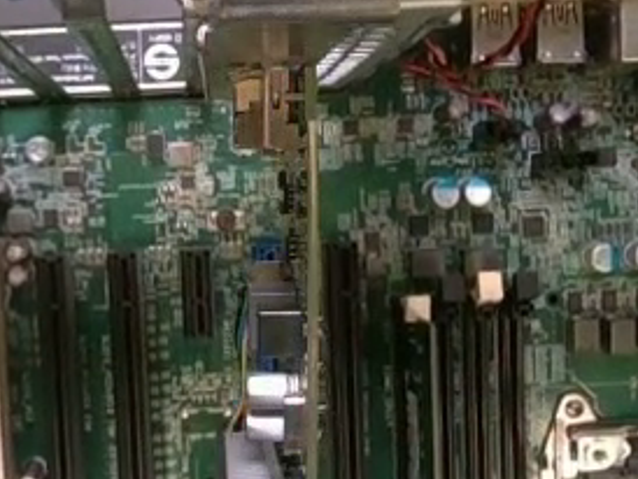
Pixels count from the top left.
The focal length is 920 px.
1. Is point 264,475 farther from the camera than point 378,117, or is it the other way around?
The farther one is point 378,117.
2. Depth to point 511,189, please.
Roughly 0.273m.
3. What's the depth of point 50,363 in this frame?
Point 50,363 sits about 0.254m away.
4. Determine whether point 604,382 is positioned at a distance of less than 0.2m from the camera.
No
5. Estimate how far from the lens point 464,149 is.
I'd estimate 0.271m.
